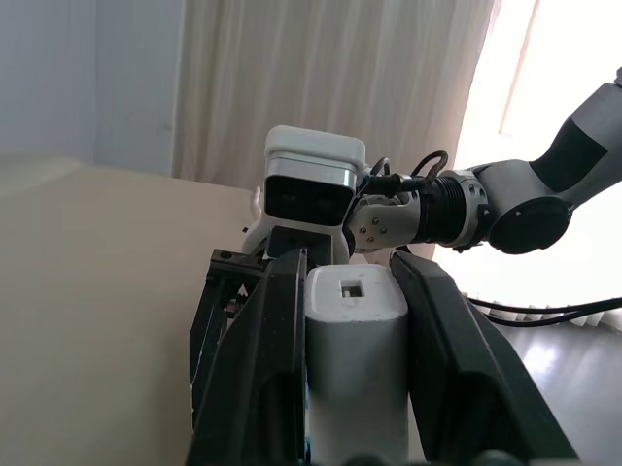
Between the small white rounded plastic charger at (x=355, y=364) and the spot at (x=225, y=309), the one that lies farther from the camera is the spot at (x=225, y=309).
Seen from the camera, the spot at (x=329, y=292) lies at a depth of 8.2cm.
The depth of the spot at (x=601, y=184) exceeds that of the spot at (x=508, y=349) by 20.4cm.
